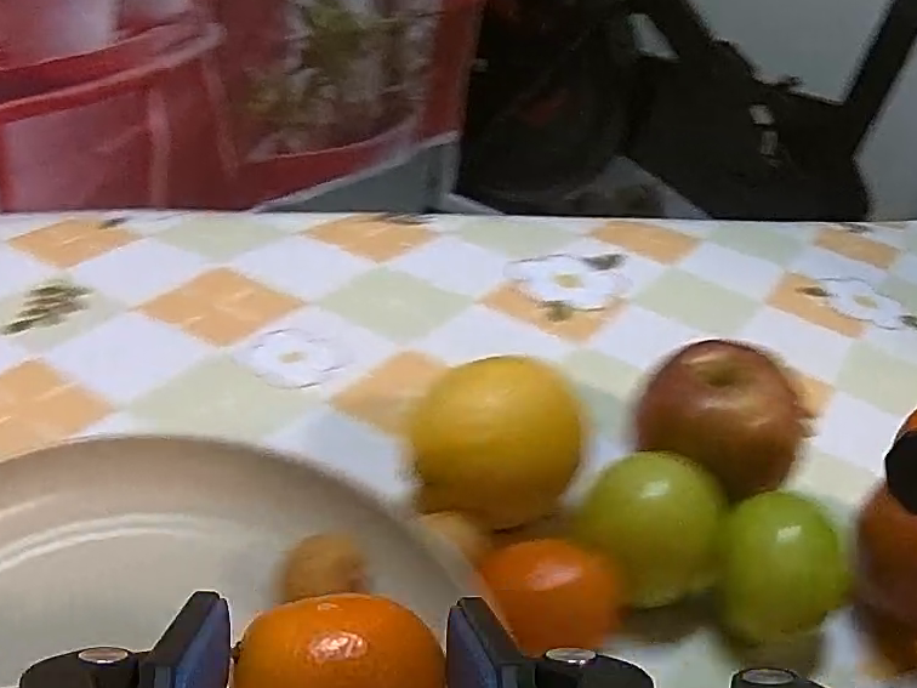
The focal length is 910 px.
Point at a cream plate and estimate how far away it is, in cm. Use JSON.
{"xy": [84, 542], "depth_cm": 27.4}
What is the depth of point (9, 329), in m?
0.388
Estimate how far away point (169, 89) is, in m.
0.929
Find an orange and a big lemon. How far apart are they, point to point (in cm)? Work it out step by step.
Orange: pixel (340, 680), depth ≈ 14.3 cm
Big lemon: pixel (495, 432), depth ≈ 27.1 cm
Offset across the image ≈ 6.0 cm
Depth offset = 27.1 - 14.3 = 12.8 cm
Distance = √(offset across the image² + depth offset²) = √(6.0² + 12.8²) = 14.1 cm
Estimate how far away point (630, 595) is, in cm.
25.7
